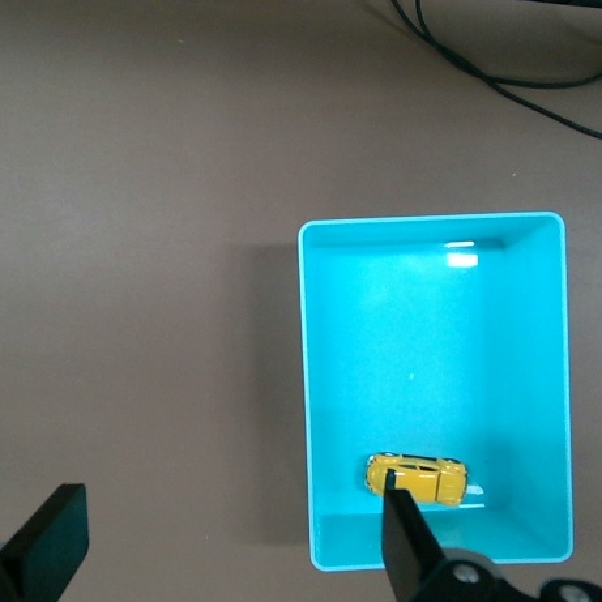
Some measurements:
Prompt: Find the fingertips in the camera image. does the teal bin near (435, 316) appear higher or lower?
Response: Higher

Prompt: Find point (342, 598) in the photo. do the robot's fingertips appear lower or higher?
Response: Higher

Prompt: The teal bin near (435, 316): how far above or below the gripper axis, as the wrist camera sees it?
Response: 13 millimeters up

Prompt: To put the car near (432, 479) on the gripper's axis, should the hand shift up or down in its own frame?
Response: Down

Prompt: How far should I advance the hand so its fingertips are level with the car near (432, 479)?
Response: 343 millimeters

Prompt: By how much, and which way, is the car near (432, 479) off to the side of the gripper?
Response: 181 millimeters right

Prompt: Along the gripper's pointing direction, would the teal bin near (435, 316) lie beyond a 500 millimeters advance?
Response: Nope

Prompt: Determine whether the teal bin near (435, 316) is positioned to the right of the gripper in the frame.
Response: Yep

